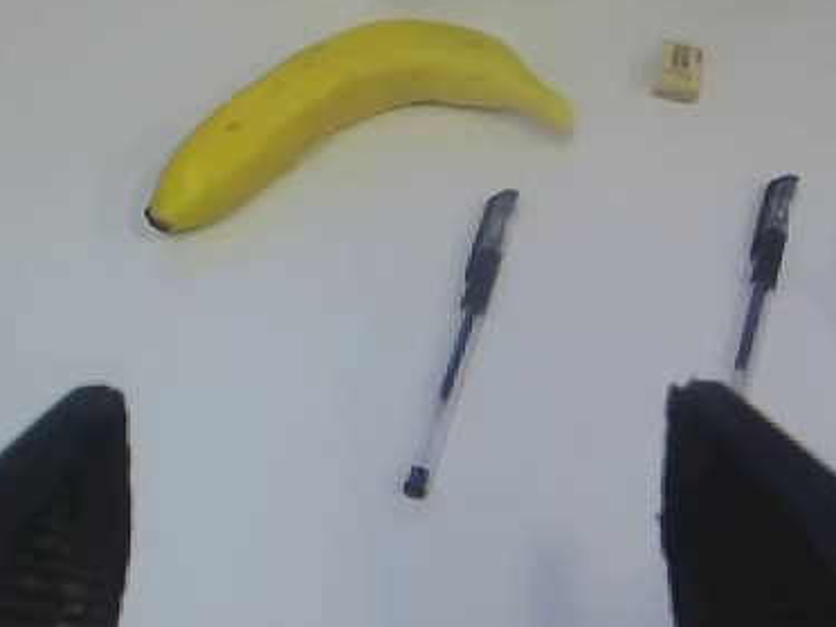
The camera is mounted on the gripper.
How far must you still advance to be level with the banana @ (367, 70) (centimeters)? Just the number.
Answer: 38.2
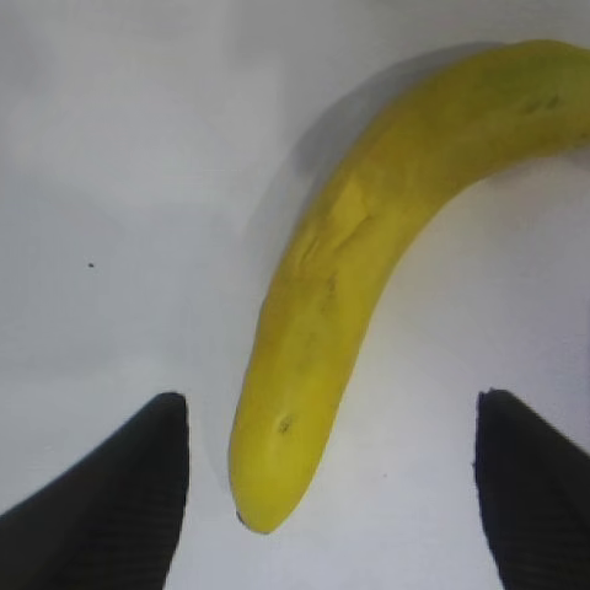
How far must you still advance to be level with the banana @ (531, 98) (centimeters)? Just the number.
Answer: 8.0
